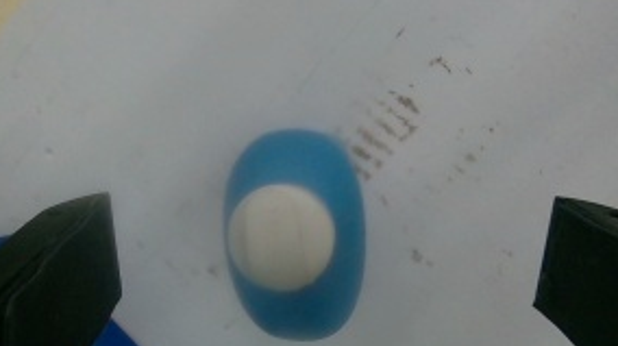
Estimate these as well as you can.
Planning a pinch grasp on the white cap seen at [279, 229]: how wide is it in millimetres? Approx. 31 mm.
